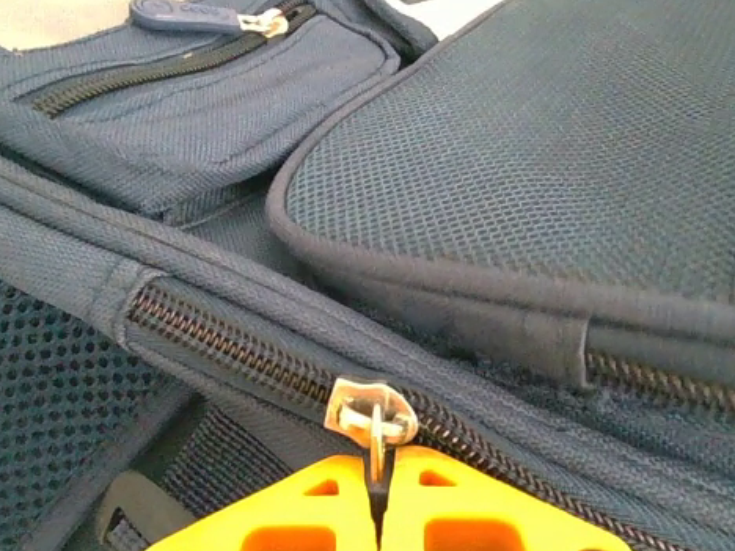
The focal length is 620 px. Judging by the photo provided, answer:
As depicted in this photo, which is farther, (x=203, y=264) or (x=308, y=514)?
(x=203, y=264)

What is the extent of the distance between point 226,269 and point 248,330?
0.011 meters

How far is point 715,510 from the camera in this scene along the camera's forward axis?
0.276 ft

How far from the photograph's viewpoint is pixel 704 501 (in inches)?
3.33

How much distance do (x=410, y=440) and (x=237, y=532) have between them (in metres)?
0.030

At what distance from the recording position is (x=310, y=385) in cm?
9.6

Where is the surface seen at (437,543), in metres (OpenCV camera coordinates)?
(0.008, 0.031, 0.073)

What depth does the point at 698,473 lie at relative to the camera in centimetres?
8.7

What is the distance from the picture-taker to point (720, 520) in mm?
84

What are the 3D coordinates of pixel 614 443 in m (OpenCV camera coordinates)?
(0.036, 0.024, 0.090)

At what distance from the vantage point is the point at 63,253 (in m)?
0.107

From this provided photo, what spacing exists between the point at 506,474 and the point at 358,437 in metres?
0.022

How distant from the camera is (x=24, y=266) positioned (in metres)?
0.108

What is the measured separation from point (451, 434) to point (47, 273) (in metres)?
0.074

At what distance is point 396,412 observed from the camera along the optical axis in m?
0.089

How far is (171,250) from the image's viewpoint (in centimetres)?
10.5

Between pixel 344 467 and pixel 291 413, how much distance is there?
0.058 ft

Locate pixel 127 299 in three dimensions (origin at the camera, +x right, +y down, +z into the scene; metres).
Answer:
(-0.040, 0.004, 0.103)
